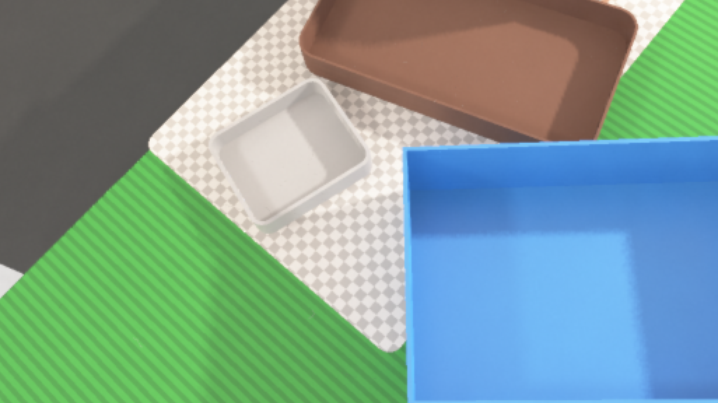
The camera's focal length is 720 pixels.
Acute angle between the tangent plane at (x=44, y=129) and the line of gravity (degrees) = 0
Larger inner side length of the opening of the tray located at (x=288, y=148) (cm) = 11.8
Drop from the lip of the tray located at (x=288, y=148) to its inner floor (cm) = 2.4
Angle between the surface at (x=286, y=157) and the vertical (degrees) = 90
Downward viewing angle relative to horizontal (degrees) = 70
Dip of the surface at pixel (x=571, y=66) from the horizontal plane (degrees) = 0
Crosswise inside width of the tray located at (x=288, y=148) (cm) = 9.9
